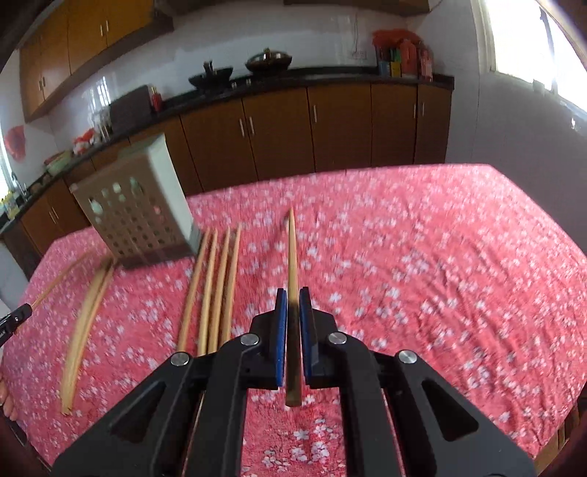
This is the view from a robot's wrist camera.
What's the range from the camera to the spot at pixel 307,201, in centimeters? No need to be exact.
approximately 33 cm
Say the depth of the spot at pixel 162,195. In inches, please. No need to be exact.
approximately 8 in
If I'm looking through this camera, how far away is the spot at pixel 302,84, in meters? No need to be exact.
approximately 1.09 m
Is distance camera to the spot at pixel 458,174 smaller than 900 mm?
yes
